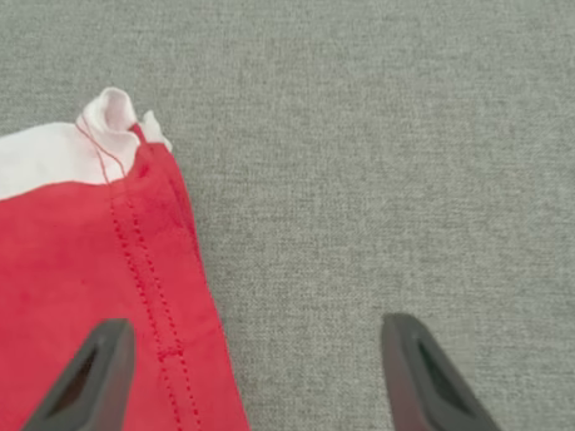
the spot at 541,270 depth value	19.1cm.
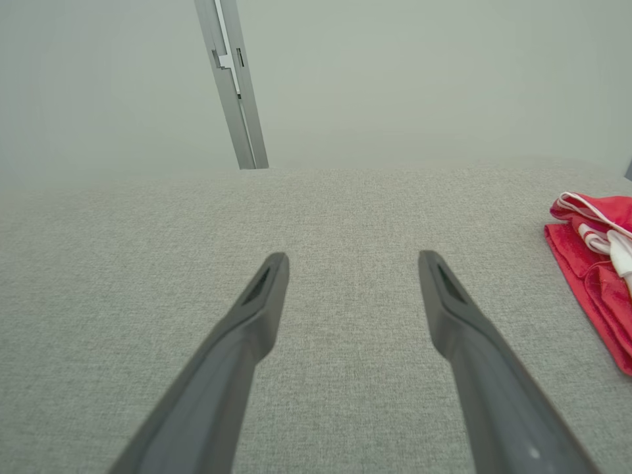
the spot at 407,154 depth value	77.5cm.
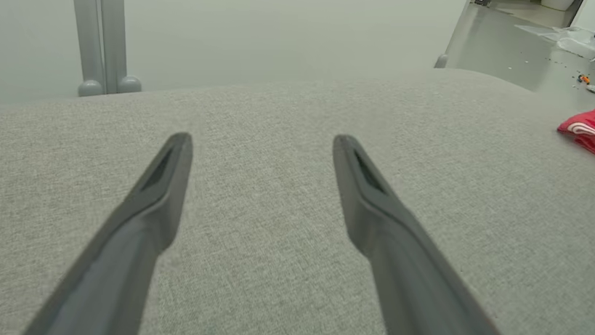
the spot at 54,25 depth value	48.4cm.
